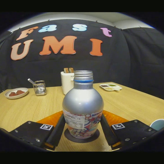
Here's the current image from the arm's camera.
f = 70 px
The camera sees pixel (31, 89) at a depth of 49.3cm.
The picture puts the divided tray @ (110, 86) at a depth of 50.3cm.
Between the wooden table @ (23, 109) and the white toaster @ (67, 83), the nearer to the camera turns out to be the wooden table.
Given the orange mat @ (117, 119) and pixel (73, 55), the farther one from the lens is pixel (73, 55).
Between the white toaster @ (67, 83) and the wooden table @ (23, 109), the distance is 26.2cm.
Of the two, the silver bottle @ (83, 102) and pixel (40, 54), the farther is pixel (40, 54).
The range from the camera to pixel (101, 51) is 62.1cm.
The distance from the camera to pixel (82, 83) is 10.2cm.
